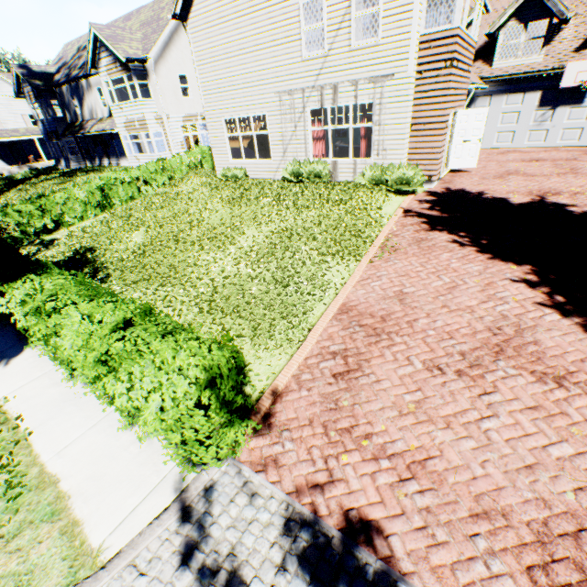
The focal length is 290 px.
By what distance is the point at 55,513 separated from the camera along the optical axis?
3682 mm

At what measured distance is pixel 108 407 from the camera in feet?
16.5

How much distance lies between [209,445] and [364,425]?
7.48 ft

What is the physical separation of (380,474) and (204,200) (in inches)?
520

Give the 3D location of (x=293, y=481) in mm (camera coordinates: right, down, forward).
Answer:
(6, 2471, 3867)

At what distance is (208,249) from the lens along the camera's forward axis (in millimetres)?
9594

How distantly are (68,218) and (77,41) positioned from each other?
29.3 meters

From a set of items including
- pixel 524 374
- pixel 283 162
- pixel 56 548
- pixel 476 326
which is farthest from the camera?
pixel 283 162

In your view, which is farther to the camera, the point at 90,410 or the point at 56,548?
the point at 90,410

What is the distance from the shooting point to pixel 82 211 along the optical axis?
1401 centimetres

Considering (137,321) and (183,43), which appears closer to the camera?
(137,321)

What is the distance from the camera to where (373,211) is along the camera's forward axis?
33.9ft

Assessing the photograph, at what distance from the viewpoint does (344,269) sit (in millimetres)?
7633

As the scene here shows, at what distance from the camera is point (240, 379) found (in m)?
3.69

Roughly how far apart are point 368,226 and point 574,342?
5.82 metres

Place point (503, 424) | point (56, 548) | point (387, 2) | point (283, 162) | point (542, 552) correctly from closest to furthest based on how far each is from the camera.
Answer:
point (542, 552) → point (56, 548) → point (503, 424) → point (387, 2) → point (283, 162)

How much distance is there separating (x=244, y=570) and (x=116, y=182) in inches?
676

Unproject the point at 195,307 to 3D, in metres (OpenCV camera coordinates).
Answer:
(-2.41, 0.35, 7.23)

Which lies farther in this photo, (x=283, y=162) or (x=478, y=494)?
(x=283, y=162)

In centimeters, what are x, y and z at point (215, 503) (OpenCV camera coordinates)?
(-97, 263, 367)

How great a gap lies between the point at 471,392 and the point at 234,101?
1512 cm

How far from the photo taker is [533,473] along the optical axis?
3525mm

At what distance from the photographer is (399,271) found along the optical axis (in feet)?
23.7
